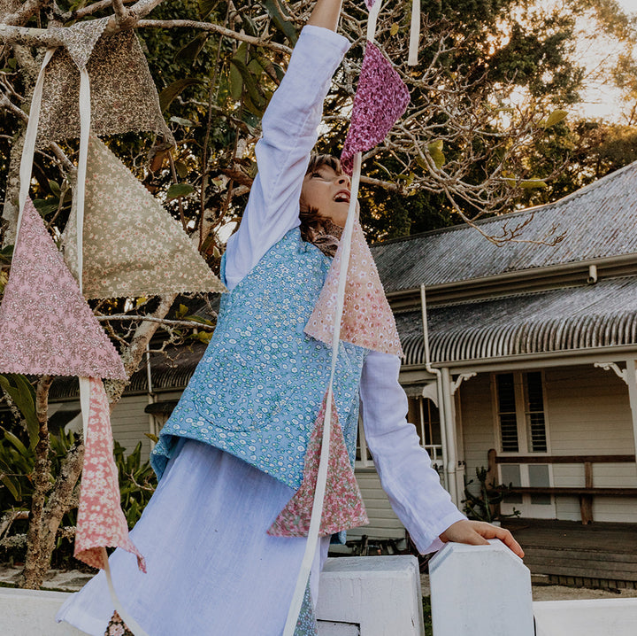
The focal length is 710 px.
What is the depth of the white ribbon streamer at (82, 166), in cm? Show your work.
Endpoints: (86, 69), (80, 286)
True size ≈ 34.8 cm
Size in the image = sqrt((86 - 80)^2 + (286 - 69)^2) = 217 px
Depth = focal length * true size / size in the image = 710 * 34.8 / 217 = 113.9 cm
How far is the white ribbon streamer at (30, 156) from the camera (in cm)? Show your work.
Endpoints: (52, 49), (16, 243)
True size ≈ 32.7 cm
Size in the image = sqrt((52 - 16)^2 + (243 - 49)^2) = 197 px
Depth = focal length * true size / size in the image = 710 * 32.7 / 197 = 117.9 cm
